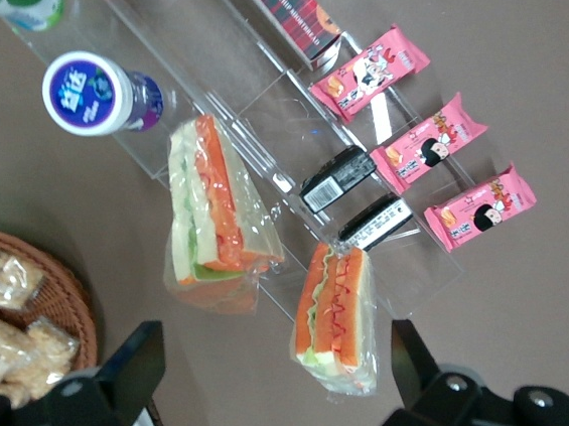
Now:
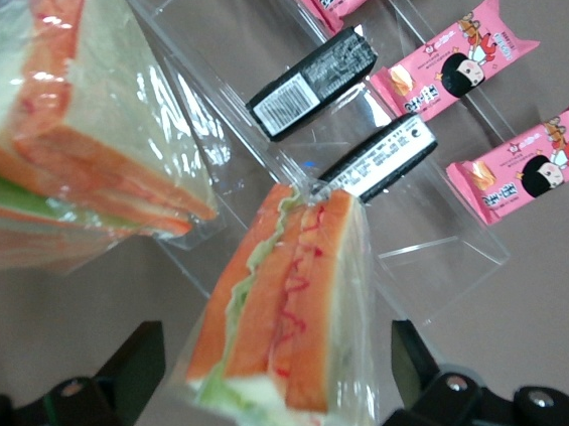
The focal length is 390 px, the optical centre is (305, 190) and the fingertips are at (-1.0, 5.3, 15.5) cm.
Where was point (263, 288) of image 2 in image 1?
[322, 310]
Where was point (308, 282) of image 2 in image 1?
[344, 308]
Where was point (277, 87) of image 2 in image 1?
[318, 183]
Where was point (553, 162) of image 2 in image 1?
[494, 208]
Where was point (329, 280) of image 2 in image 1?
[354, 307]
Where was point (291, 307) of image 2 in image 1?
[337, 320]
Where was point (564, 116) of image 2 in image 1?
[502, 178]
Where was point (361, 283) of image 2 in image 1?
[369, 302]
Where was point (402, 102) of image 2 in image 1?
[394, 170]
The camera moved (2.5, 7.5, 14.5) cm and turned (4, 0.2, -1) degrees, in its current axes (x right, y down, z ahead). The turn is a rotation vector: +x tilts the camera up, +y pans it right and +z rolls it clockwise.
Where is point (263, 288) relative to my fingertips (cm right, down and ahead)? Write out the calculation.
Same point in image 1: (322, 310)
Lens distortion: small
Without the rotation = (322, 310) rotated by (-4, -0.2, 1) degrees = (319, 341)
Parallax in x = 319 - 263 = 56 px
Pixels from centre = 319 - 305 = 14 px
Depth = (focal length * move right - pixels from centre * move ahead) / parallax = (390 * 2.5 - 14 * 14.5) / 56 = (975 - 203) / 56 = 772 / 56 = 13.8 cm
Right of the camera = (x - centre x) * depth / focal length = (263 - 305) * 13.8 / 390 = -1.5 cm
Down from the camera = (y - centre y) * depth / focal length = (288 - 190) * 13.8 / 390 = 3.5 cm
Offset = (right, down, depth) - fingertips = (-1.5, 3.5, 13.8) - (-1.0, 5.3, 15.5) = (-0.5, -1.8, -1.7) cm
If I closed now, would that point be between the fingertips? no
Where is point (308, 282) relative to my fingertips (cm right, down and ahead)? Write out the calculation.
Same point in image 1: (344, 308)
Lens distortion: small
Without the rotation = (344, 308) rotated by (-4, -0.2, 1) degrees = (341, 339)
Parallax in y = 339 - 282 = 57 px
Pixels from centre = 339 - 190 = 149 px
Depth = (focal length * move down - pixels from centre * move ahead) / parallax = (390 * 7.5 - 149 * 14.5) / 57 = (2925 - 2160.5) / 57 = 764.5 / 57 = 13.4 cm
Right of the camera = (x - centre x) * depth / focal length = (308 - 305) * 13.4 / 390 = 0.1 cm
Down from the camera = (y - centre y) * depth / focal length = (282 - 190) * 13.4 / 390 = 3.2 cm
Offset = (right, down, depth) - fingertips = (0.1, 3.2, 13.4) - (-1.0, 5.3, 15.5) = (1.1, -2.1, -2.1) cm
If I closed now, would that point be between the fingertips? no
